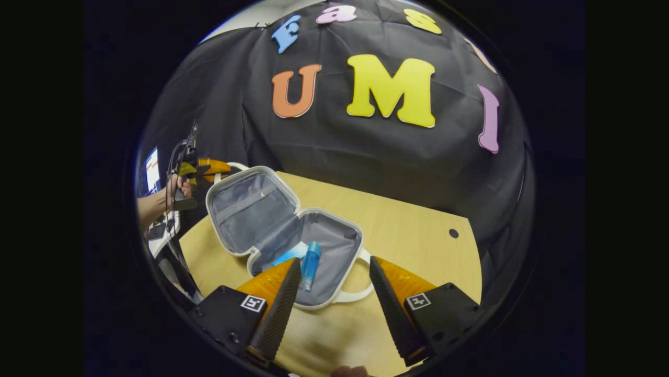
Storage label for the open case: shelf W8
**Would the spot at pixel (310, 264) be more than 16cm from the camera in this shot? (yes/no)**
Yes.

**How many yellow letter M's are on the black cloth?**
There is one yellow letter M.

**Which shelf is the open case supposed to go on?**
It should go on shelf W8.

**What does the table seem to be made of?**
It looks like it's made of light-coloured wood.

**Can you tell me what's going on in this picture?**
A gripper's two jaws reach toward an open pale case with blue items inside on a table, with colourful letters on a black cloth behind it and a person's hand holding another device at the left.

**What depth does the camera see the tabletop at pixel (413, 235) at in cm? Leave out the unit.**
50.5

